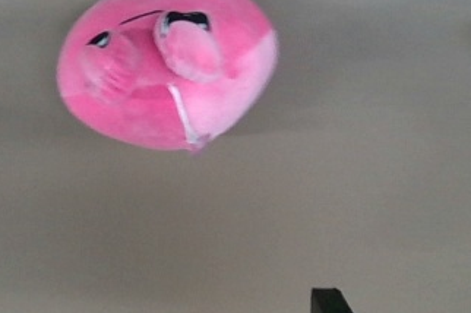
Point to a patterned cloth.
Patterned cloth not visible

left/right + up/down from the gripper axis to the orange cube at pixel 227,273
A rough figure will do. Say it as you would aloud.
No orange cube in this image

